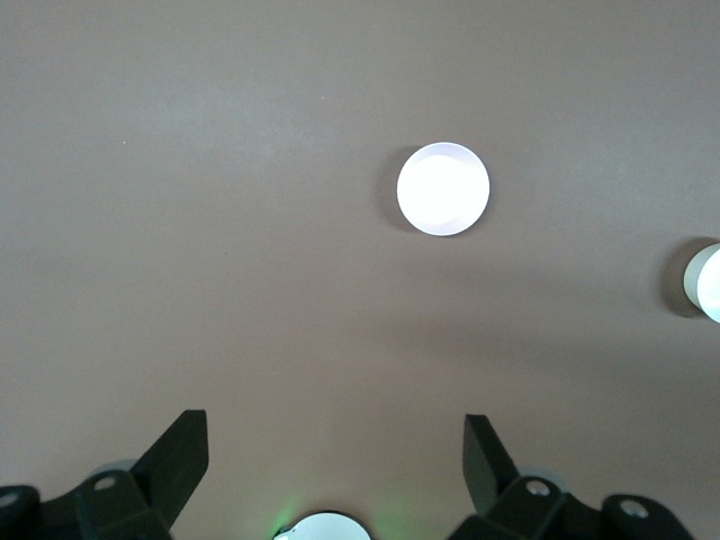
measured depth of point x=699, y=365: 63.9 cm.
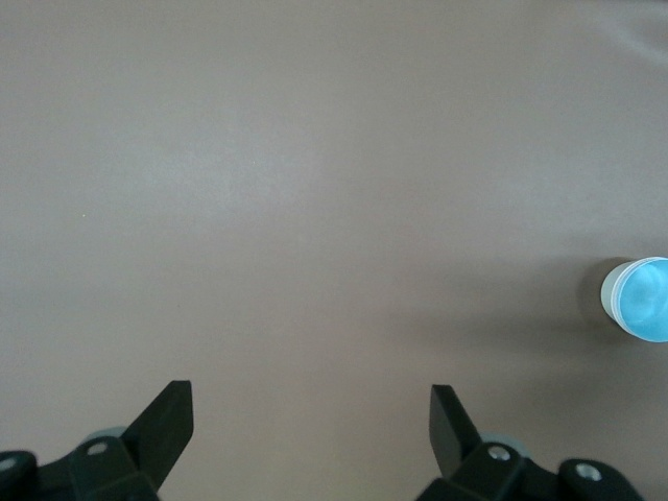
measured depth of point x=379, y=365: 64.1 cm.
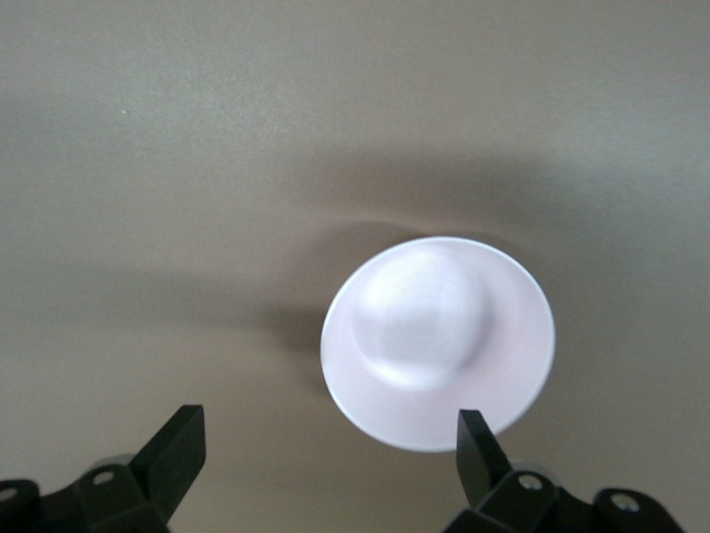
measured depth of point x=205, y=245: 24.7 cm.
